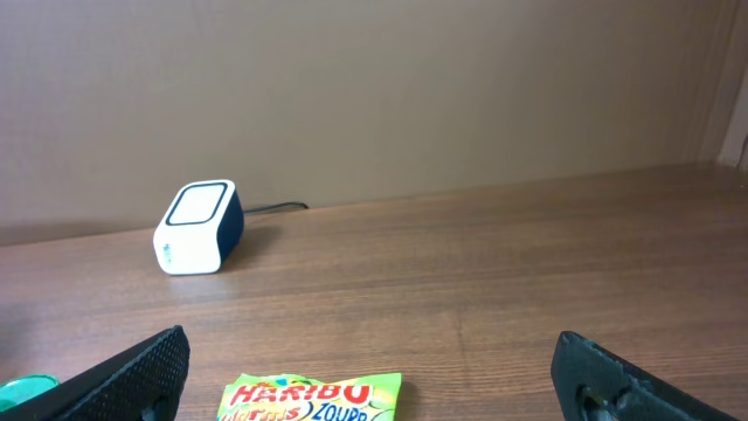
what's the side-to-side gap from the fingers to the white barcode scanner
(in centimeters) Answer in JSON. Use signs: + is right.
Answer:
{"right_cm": -21.8}
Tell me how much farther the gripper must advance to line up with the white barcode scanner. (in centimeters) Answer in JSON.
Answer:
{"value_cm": 35.5}
